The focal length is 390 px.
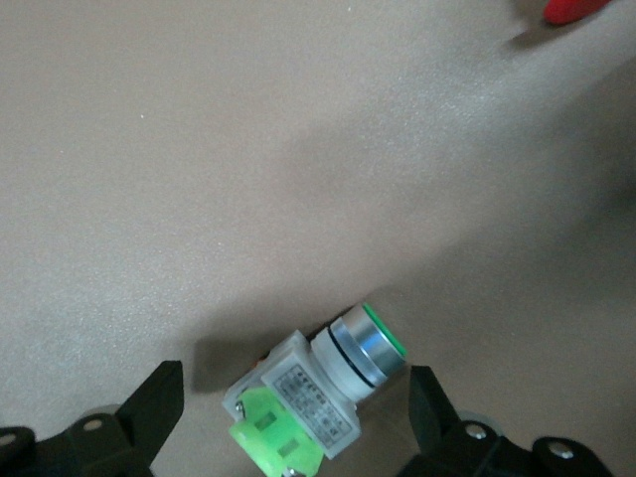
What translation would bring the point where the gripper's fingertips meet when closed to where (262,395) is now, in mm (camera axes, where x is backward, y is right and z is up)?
(37, -9, 12)

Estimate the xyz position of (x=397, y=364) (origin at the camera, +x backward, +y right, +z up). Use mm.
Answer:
(-130, 26, -41)

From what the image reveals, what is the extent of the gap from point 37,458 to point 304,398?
73 millimetres

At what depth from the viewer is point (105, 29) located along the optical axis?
14.8 cm

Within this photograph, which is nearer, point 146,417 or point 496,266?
point 146,417

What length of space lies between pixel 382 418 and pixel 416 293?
5.3cm

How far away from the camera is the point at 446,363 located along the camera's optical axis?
15.4 centimetres

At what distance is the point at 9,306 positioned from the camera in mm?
153

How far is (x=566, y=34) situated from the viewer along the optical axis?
0.487 ft

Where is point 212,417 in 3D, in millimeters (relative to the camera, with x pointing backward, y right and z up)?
(-155, -44, -71)

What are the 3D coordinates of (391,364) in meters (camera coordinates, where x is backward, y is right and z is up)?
(-0.129, 0.023, -0.041)

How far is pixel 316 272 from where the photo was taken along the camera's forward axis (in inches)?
6.00

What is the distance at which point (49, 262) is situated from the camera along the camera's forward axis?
0.498 ft

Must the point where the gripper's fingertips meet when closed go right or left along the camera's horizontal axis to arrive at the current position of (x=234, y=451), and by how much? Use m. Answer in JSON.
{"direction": "left", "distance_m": 0.025}

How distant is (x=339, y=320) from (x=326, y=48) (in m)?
0.104

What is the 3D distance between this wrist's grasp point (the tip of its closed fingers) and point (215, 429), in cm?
3.7

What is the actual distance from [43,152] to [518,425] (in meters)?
0.219

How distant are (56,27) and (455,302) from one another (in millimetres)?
189

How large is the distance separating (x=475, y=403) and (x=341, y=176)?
10.7 cm

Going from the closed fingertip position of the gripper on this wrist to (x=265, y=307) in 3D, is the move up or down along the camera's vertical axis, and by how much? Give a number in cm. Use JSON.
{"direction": "up", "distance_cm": 3.7}

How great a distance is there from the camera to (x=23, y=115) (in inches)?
5.88

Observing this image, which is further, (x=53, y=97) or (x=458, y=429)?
(x=53, y=97)

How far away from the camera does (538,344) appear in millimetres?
154

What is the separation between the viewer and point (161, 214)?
0.496 feet
